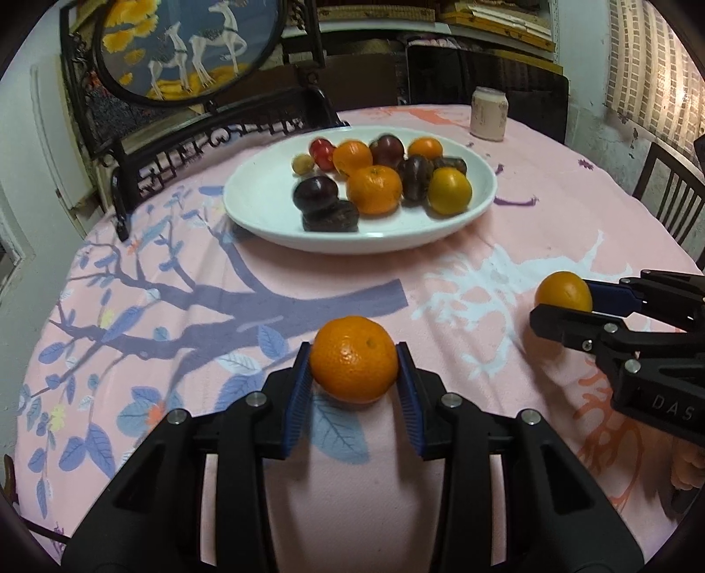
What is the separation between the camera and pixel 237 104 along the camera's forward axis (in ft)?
1.07

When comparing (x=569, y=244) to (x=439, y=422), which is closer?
(x=439, y=422)

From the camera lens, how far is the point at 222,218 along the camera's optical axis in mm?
249

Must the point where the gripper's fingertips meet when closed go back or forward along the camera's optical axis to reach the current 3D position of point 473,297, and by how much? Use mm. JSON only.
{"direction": "forward", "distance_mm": 30}

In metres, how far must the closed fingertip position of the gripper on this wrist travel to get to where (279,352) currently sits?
0.04

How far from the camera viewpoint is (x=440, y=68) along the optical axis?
1.94 m

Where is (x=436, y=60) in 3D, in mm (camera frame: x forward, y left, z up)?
(1961, -841, 2201)

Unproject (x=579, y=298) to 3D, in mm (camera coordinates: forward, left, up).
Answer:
(104, -118, -10)

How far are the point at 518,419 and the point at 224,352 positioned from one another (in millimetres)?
149

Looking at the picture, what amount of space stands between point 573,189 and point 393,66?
984 millimetres

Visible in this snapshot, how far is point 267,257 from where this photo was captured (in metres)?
0.20

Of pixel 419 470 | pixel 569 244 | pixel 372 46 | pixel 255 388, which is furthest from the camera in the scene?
pixel 372 46

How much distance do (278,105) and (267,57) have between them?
9.0cm

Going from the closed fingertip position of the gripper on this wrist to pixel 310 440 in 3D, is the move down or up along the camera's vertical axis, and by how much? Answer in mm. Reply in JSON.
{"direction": "down", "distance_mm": 41}

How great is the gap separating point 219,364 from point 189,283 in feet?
0.29

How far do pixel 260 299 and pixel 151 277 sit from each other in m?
0.13

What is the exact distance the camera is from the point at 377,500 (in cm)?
8.9

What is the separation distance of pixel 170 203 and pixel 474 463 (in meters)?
0.40

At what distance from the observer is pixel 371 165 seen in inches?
10.06

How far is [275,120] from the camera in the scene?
15.09 inches

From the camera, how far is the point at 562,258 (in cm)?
17.8

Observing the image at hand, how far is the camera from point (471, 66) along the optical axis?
1.57 metres

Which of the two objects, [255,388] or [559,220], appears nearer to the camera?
[255,388]

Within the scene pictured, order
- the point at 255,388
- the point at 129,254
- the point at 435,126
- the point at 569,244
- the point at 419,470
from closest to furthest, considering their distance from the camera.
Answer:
the point at 419,470 → the point at 255,388 → the point at 569,244 → the point at 129,254 → the point at 435,126

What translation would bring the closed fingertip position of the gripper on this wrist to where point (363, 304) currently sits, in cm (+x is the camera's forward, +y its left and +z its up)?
(3.5, -0.7, 1.9)

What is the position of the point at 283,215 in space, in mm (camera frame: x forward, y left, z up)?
(231, 62, 57)
